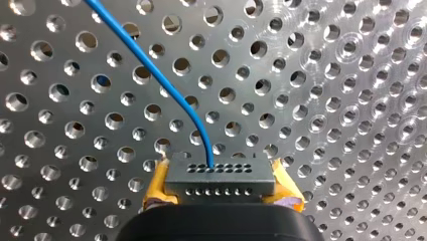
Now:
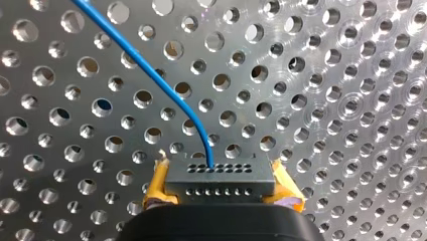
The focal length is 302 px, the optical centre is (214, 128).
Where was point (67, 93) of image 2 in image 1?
[67, 69]
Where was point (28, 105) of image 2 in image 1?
[28, 81]
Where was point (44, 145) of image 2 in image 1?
[45, 121]
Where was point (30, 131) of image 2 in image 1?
[30, 107]
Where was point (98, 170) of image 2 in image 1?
[98, 146]
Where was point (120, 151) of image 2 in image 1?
[120, 128]
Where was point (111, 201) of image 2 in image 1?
[113, 178]
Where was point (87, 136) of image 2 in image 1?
[87, 112]
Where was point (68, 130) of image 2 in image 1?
[68, 106]
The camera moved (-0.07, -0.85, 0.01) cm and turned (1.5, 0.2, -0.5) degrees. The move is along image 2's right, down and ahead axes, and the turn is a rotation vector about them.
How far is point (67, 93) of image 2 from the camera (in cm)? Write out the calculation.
In image 1: (67, 69)
Lens distortion: small
Corrected for the turn = (67, 69) rotated by (-1.5, -0.2, 0.5) degrees = (67, 76)
Shift in y = 76 − 93 = -17 px
Pixels from centre = 76 − 128 = -52 px
Depth = (focal length × move down − pixels from centre × move ahead) ÷ shift = (302 × (-0.85) − (-52) × 0.01) ÷ (-17) = (-256.7 − (-0.52)) ÷ (-17) = -256.18 ÷ (-17) = 15.1 cm
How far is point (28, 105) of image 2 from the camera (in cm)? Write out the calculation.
In image 1: (28, 81)
Lens distortion: small
Corrected for the turn = (28, 81) rotated by (-1.5, -0.2, 0.5) degrees = (28, 87)
Shift in y = 87 − 105 = -18 px
Pixels from centre = 87 − 128 = -41 px
Depth = (focal length × move down − pixels from centre × move ahead) ÷ shift = (302 × (-0.85) − (-41) × 0.01) ÷ (-18) = (-256.7 − (-0.41)) ÷ (-18) = -256.29 ÷ (-18) = 14.2 cm
